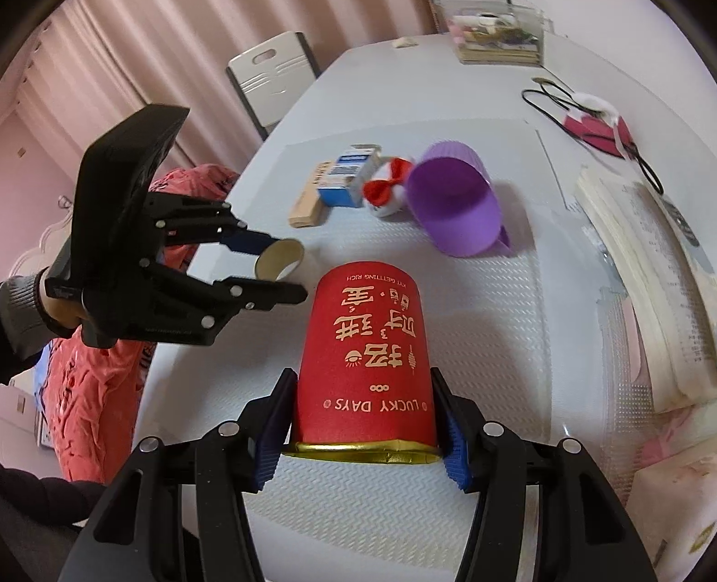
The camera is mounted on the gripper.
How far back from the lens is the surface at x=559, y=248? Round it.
around 7 in

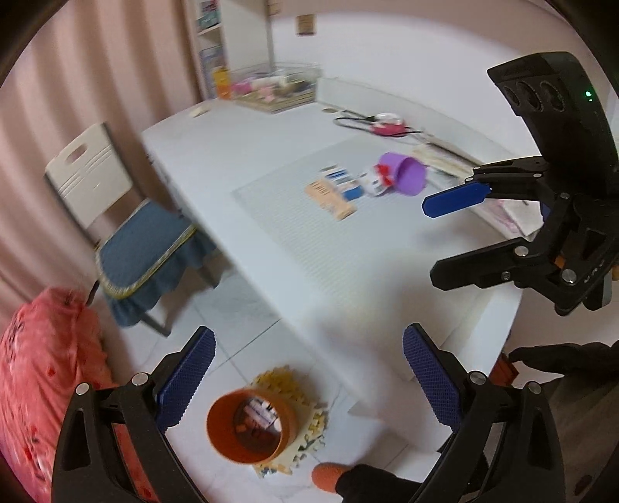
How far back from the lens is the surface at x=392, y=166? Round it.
around 14 in

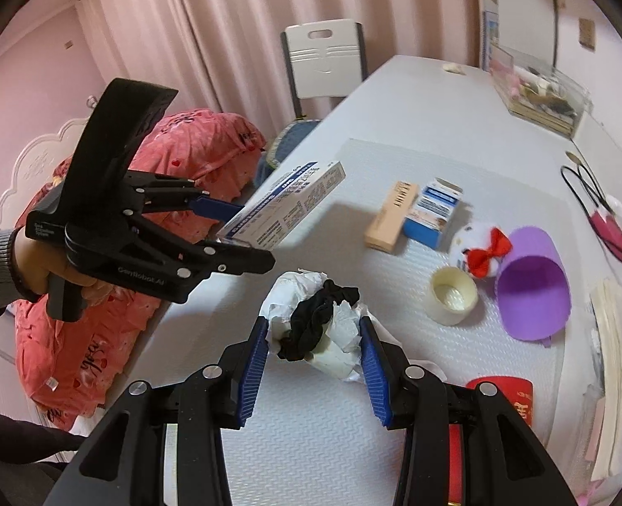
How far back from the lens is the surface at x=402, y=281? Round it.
around 8 in

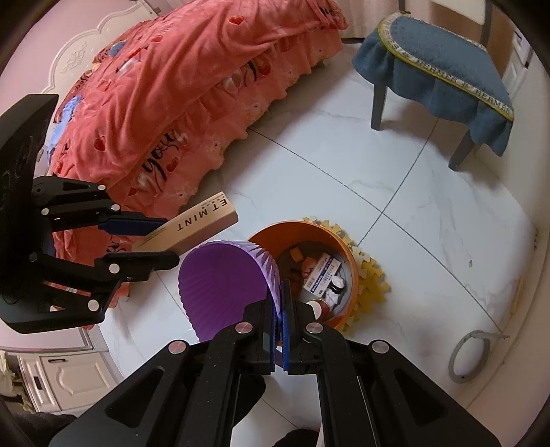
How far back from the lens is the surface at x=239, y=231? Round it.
around 30 in

